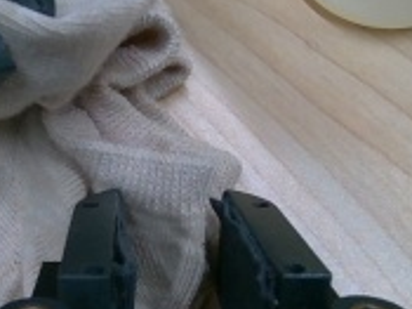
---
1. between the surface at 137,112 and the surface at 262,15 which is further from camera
surface at 262,15
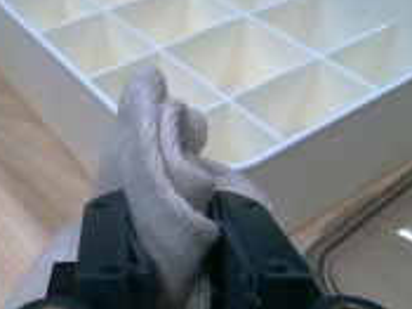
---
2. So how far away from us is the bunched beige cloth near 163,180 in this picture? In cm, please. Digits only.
9.0
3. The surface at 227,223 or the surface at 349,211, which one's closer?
surface at 227,223
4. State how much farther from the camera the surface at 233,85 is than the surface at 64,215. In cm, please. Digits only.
8.6
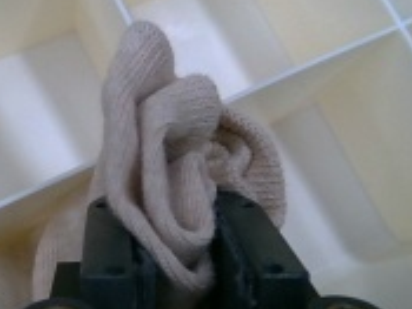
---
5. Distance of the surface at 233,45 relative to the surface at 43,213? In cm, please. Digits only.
10.0
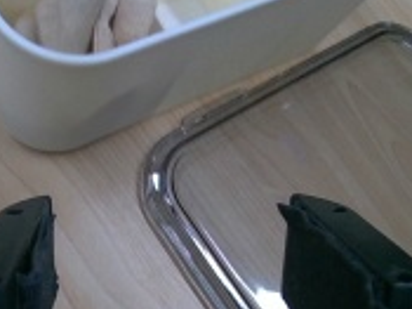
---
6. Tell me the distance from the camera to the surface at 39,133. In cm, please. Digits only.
19.1
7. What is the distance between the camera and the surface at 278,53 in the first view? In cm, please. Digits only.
14.8
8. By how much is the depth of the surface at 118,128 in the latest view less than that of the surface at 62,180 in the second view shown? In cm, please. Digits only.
5.7
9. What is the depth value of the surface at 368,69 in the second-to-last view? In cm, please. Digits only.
15.5
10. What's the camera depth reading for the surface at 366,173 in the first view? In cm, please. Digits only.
13.3
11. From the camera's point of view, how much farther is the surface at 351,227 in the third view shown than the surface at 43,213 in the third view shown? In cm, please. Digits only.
6.5
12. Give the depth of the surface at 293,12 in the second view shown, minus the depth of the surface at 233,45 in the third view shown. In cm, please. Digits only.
16.2
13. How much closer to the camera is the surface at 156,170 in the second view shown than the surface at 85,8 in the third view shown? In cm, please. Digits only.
5.8
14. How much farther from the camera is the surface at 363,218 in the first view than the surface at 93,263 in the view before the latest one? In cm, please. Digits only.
5.4
